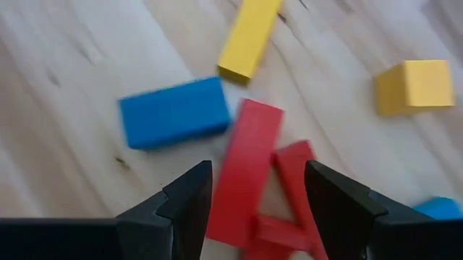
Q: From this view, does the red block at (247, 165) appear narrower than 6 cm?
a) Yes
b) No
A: a
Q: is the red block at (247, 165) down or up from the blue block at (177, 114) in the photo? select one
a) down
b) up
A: a
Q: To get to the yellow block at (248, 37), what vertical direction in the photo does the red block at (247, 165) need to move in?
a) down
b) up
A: b
